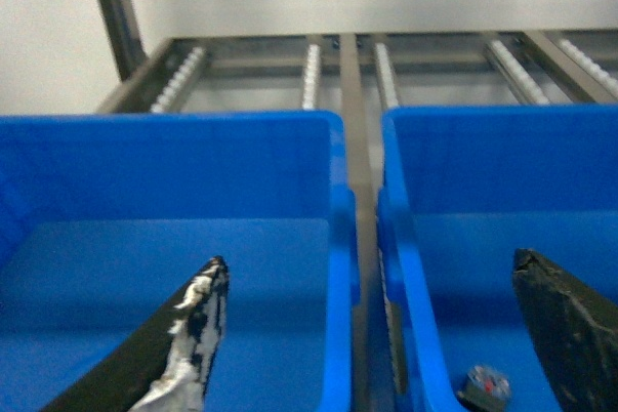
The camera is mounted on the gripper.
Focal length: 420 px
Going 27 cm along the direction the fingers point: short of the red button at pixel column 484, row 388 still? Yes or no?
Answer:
No
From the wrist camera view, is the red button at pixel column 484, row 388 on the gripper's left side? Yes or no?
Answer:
No
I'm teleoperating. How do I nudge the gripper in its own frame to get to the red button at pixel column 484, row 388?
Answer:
11.7 cm to the right; 26.7 cm down; 13.8 cm forward
